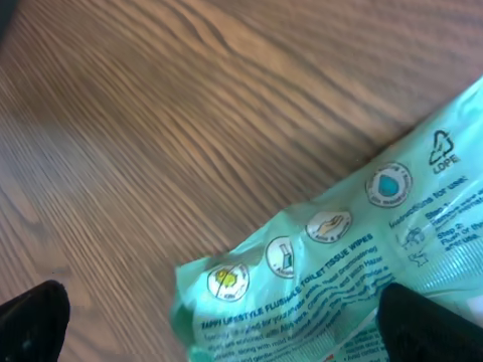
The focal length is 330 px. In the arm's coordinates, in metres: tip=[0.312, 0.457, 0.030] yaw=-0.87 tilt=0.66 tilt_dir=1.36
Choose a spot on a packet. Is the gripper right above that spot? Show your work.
Packet: at (469, 240)
Going straight down, the gripper lands at: (259, 279)
Offset right in the picture ~ 0.064 m
Offset up in the picture ~ 0.018 m
Picture right, in the arm's axes = (cos(yaw), sin(yaw)) = (cos(-0.87), sin(-0.87)) = (0.645, -0.764)
Picture up, in the arm's axes = (-sin(yaw), cos(yaw)) = (0.764, 0.645)
Move = offset right * picture right + offset up * picture up = 0.064 * (0.645, -0.764) + 0.018 * (0.764, 0.645) = (0.055, -0.037) m
Goal = tip + move = (0.312, 0.457) + (0.055, -0.037) = (0.367, 0.420) m
Length of the move = sqrt(0.055**2 + (-0.037)**2) = 0.066 m
Lined up (within 0.02 m)? 0.066 >= 0.02, so no
